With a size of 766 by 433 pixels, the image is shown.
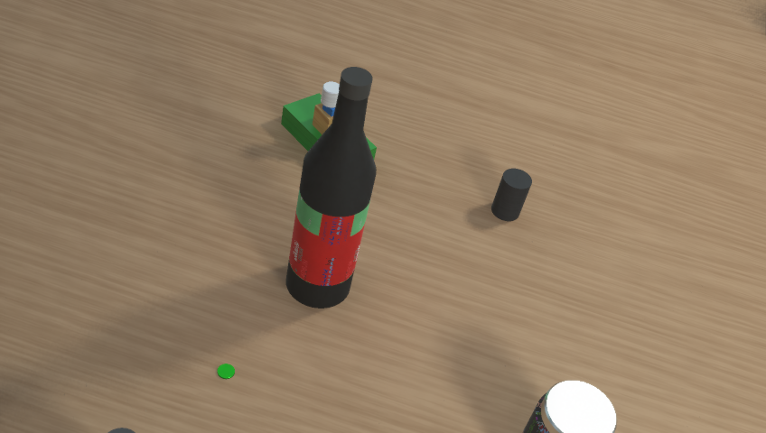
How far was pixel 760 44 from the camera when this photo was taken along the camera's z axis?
5.376 feet

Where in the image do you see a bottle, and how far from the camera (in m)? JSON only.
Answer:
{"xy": [333, 200], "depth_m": 0.915}

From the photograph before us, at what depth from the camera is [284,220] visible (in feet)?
3.688

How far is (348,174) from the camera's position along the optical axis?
90.1cm

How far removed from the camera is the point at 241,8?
4.708 ft

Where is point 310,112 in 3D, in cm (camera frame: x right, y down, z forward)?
(-9.9, -14.2, 123.0)

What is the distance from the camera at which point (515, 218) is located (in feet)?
3.920

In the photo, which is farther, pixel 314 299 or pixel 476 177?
pixel 476 177

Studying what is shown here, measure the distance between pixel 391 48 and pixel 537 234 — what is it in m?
0.423

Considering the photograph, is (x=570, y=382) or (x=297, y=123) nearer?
(x=570, y=382)

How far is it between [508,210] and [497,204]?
17 millimetres

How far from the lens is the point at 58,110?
1195 millimetres

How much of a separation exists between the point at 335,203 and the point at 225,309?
0.647ft

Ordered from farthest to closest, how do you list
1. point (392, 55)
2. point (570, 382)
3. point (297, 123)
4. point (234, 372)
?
1. point (392, 55)
2. point (297, 123)
3. point (234, 372)
4. point (570, 382)

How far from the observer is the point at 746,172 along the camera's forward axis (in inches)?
53.50

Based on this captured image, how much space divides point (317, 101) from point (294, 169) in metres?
0.114

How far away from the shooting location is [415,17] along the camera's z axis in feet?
4.934

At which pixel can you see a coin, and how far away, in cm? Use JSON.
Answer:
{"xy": [226, 371], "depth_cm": 95.3}

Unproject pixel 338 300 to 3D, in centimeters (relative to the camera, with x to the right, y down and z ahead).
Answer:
(-5.1, 9.7, 104.0)
